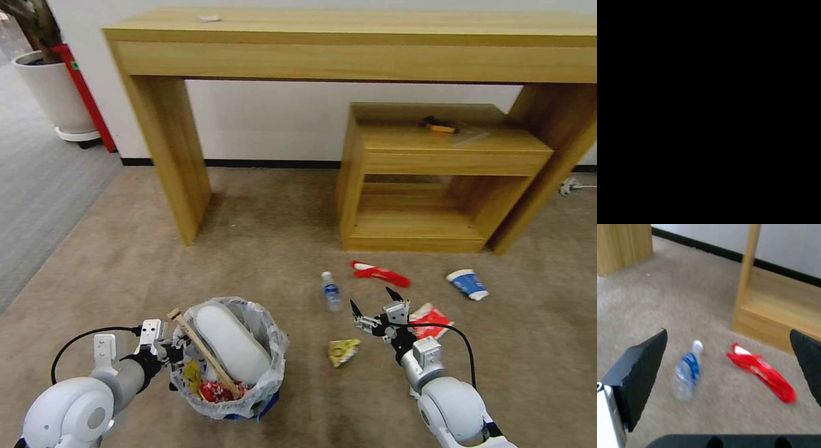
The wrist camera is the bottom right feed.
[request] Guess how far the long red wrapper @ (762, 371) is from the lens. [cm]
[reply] ~45.4 cm.
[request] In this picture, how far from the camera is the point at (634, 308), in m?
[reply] ~0.613 m.
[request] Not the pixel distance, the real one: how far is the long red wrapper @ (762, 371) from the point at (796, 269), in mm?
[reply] ~813 mm.
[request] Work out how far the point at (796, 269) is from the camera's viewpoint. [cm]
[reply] ~98.9 cm.
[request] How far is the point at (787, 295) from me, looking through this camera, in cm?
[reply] ~61.2 cm.
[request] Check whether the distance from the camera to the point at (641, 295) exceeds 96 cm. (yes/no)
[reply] No.
